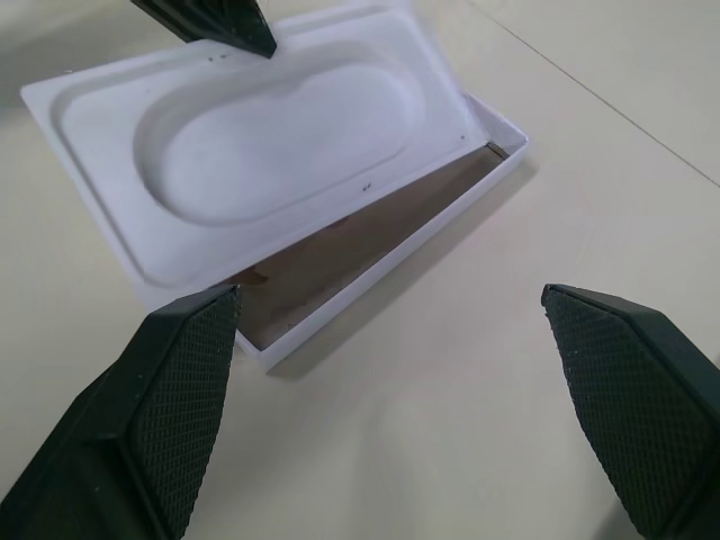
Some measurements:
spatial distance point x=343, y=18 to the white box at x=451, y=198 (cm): 9.2
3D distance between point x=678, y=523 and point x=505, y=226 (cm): 15.2
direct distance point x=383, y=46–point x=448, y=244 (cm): 8.9
